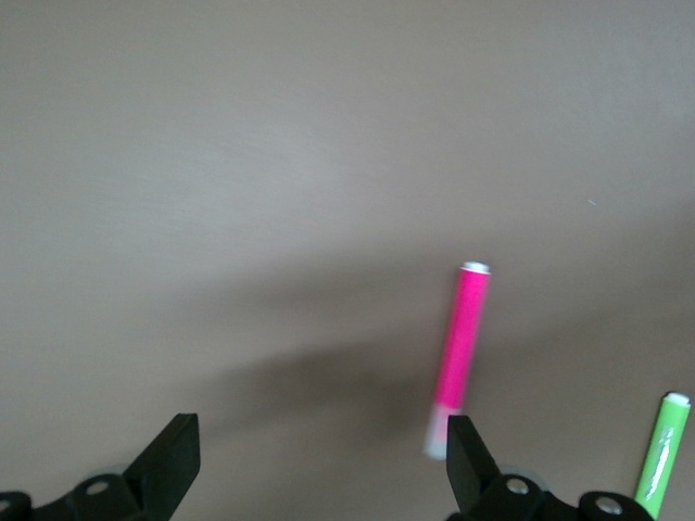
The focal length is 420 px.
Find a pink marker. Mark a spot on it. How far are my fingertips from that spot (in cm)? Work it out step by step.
Where the fingertips would meet: at (324, 424), depth: about 16.4 cm
Pink marker: at (467, 347), depth: about 28.4 cm
Ahead = object depth - fingertip depth = 28.4 - 16.4 = 12.0 cm
Right of the fingertips: about 8.9 cm
Down from the fingertips: about -0.6 cm
Straight-line distance = sqrt(ahead^2 + right^2 + down^2) = sqrt(12.0^2 + 8.9^2 + (-0.6)^2) = 15.0 cm
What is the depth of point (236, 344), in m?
0.268
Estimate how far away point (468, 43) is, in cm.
26.5
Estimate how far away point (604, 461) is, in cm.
31.3
